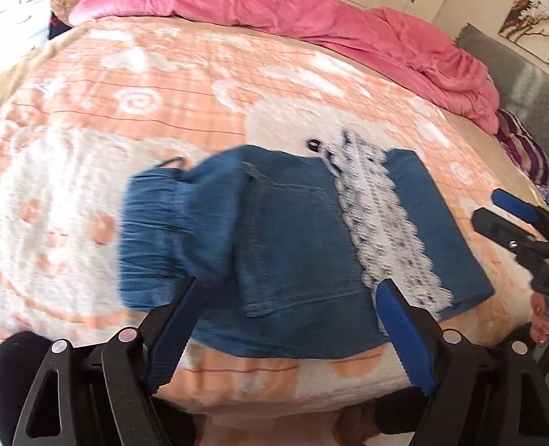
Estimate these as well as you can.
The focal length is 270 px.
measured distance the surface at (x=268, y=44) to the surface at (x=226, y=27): 21.4 cm
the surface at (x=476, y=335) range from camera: 21.9 cm
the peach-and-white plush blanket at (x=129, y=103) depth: 27.4 cm
